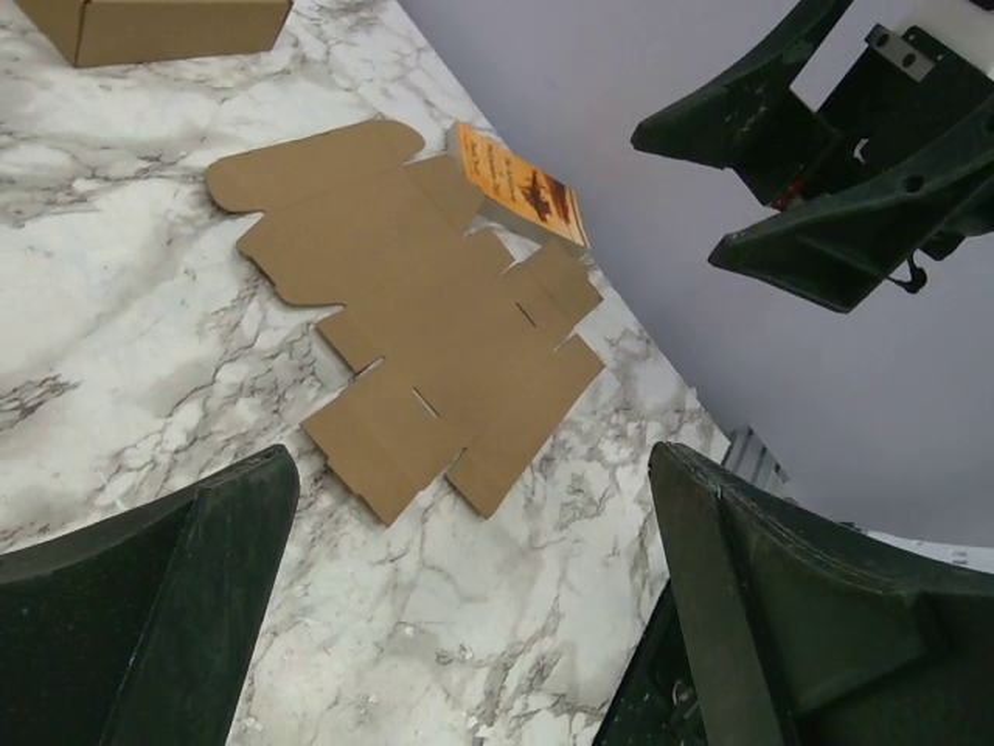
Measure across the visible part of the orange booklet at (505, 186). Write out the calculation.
Physical span: about 18.5 cm
Endpoints: (450, 151), (587, 239)
Apparent span = sqrt((587 - 450)^2 + (239 - 151)^2) = 163 px
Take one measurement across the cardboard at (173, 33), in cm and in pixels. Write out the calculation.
Physical span: about 17.9 cm
Endpoints: (44, 33), (278, 33)
Apparent span = 278 - 44 = 234 px
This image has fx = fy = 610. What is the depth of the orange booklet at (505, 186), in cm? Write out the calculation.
Distance from the camera = focal length * physical span / apparent span = 610 * 18.5 / 163 = 69.2 cm
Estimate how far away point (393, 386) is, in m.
0.454
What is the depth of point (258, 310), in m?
0.411
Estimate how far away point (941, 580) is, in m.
0.064
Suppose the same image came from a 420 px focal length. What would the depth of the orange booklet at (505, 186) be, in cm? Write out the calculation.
Distance from the camera = focal length * physical span / apparent span = 420 * 18.5 / 163 = 47.7 cm
